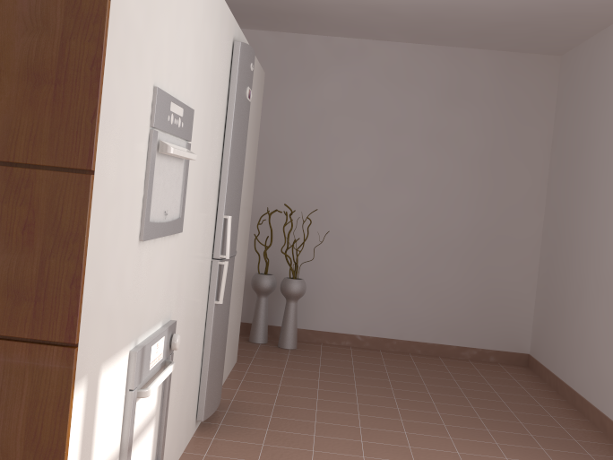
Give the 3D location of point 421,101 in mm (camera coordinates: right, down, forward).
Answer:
(929, -1037, 6433)

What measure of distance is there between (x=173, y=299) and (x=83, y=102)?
1278 millimetres

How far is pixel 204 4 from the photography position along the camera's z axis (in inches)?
116

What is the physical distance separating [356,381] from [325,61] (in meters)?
2.64

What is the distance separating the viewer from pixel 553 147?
6358mm

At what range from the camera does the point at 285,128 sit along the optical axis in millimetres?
6480

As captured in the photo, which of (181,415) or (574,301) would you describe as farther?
(574,301)

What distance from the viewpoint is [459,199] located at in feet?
21.2

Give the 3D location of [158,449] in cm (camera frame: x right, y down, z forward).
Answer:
(-54, 80, 290)

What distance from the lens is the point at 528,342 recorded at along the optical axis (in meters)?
6.48

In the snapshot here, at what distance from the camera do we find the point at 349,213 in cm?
649

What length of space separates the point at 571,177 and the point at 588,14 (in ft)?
4.11

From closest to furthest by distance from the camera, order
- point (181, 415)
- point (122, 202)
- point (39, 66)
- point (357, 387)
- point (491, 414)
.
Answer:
point (39, 66) → point (122, 202) → point (181, 415) → point (491, 414) → point (357, 387)

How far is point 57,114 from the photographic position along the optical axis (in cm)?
179

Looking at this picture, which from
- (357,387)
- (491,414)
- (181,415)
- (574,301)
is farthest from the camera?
(574,301)

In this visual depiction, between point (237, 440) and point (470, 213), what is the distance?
3325 millimetres

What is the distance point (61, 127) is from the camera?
5.88ft

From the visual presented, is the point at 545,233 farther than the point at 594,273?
Yes

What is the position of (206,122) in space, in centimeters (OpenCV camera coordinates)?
(-41, -45, 327)

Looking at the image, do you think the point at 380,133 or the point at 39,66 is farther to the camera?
the point at 380,133

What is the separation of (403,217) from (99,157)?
4.81 metres

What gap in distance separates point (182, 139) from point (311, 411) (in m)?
2.18

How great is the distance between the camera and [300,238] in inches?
257
